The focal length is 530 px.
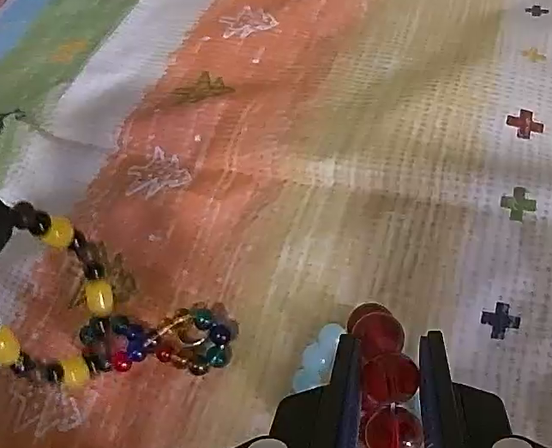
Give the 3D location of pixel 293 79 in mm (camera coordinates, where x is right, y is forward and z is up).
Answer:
(8, 303, 85)

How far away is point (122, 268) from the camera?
0.845 ft

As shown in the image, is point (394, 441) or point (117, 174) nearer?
point (394, 441)

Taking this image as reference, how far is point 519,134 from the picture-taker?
245mm

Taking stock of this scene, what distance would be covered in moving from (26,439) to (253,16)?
293mm

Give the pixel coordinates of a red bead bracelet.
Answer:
(392, 404)

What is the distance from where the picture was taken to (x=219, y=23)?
1.146 ft

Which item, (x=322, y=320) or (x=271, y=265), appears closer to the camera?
(x=322, y=320)

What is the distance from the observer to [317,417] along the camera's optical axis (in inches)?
3.50

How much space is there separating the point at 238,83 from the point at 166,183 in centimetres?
7.8

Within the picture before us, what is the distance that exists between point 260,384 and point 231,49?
8.51 inches

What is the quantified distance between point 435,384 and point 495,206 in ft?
0.505

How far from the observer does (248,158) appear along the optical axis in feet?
0.907

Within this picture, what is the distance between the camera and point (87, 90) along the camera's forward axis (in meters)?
0.338

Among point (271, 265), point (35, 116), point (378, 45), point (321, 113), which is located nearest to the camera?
point (271, 265)

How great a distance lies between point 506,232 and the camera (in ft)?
0.712

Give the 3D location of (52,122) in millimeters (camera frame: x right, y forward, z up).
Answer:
(-152, 327, 66)

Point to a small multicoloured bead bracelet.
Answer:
[169,340]

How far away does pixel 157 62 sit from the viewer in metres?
0.339
